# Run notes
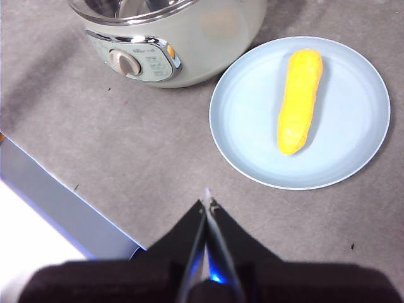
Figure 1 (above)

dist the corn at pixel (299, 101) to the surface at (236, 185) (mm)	121
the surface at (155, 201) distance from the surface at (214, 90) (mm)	161
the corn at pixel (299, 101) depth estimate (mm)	319
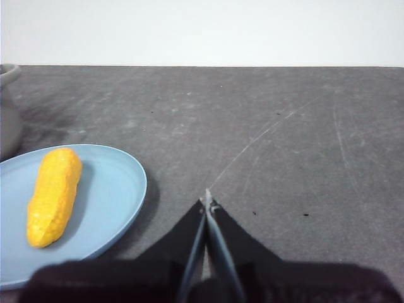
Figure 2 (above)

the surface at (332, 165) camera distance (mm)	359
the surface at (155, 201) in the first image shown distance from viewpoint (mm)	359
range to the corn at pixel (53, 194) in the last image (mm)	269
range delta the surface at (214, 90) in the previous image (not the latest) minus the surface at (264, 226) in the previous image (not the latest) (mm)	51
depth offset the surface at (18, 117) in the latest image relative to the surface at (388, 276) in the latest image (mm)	149
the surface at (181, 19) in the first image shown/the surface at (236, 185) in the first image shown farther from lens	surface at (236, 185) in the first image shown
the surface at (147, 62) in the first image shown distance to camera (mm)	325
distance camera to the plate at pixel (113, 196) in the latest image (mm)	313
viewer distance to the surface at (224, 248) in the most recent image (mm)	86
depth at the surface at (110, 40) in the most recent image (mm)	719
